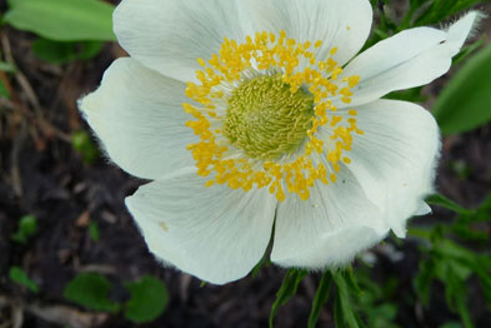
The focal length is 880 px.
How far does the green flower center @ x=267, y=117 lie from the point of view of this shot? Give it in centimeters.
13.7 centimeters
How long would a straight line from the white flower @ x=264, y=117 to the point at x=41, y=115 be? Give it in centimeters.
6.7 centimeters
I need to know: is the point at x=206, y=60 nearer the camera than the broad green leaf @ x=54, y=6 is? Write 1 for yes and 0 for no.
1
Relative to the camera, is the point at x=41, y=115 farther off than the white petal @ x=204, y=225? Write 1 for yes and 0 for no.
1
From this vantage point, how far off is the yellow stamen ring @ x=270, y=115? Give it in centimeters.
13.7 centimeters
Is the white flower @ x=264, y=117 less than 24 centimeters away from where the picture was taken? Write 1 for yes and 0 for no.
1
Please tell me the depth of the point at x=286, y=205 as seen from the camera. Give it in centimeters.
13.4 centimeters
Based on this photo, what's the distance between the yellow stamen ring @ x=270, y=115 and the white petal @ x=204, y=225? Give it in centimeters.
2.0 centimeters
